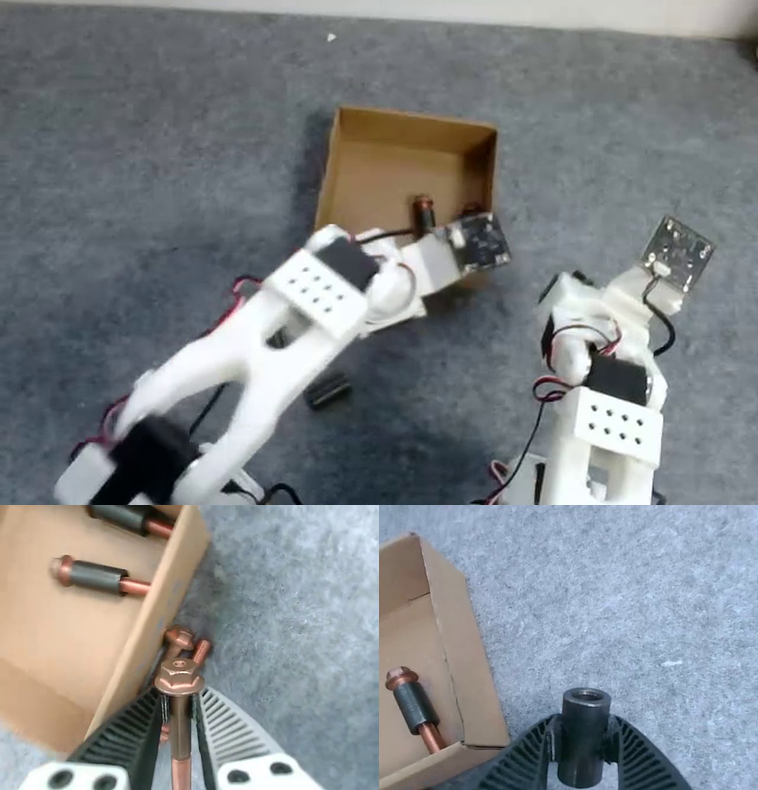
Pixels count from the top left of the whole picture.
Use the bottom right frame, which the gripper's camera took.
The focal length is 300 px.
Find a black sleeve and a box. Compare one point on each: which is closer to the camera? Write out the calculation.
Black sleeve: at (584, 739), depth: about 11.9 cm
Box: at (453, 653), depth: about 17.6 cm
Compare the depths: 11.9 < 17.6
Closer: black sleeve
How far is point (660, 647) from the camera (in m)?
0.20
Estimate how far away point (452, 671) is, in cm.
16.8
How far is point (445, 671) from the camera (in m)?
0.22
